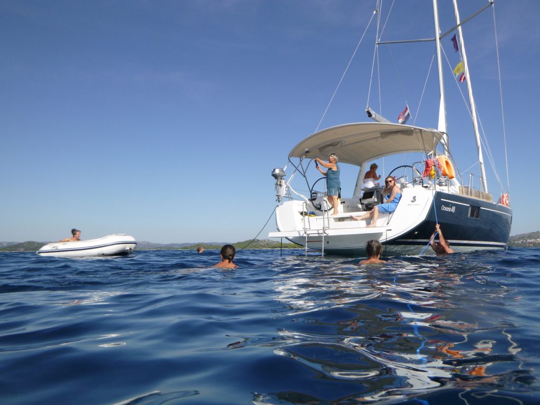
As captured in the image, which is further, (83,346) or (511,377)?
(83,346)

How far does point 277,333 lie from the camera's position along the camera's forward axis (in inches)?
101

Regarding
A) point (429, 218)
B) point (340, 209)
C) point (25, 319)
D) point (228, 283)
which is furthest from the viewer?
point (340, 209)

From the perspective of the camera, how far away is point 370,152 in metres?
11.3

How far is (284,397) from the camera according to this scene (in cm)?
153

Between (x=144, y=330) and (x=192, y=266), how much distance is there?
5.62 m

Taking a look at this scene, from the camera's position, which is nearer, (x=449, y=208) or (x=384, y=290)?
(x=384, y=290)

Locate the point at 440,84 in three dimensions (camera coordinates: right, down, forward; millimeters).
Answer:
(5552, -3836, 12031)

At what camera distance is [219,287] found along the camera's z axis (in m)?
4.86

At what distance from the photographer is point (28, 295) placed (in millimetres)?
4457

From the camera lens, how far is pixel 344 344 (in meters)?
2.20

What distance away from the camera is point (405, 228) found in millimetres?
7914

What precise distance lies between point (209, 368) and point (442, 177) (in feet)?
27.1

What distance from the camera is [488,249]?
10680mm

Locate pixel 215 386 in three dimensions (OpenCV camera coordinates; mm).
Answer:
(-248, 836, 1677)

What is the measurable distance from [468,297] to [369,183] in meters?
6.55

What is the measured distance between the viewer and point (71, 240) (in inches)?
530

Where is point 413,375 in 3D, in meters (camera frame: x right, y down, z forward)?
(0.66, 0.80, 1.71)

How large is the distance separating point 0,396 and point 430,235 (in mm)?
8395

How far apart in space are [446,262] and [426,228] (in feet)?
4.47

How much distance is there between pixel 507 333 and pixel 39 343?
3.05 meters

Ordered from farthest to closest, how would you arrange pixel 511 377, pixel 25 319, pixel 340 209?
1. pixel 340 209
2. pixel 25 319
3. pixel 511 377

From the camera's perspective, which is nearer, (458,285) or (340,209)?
(458,285)
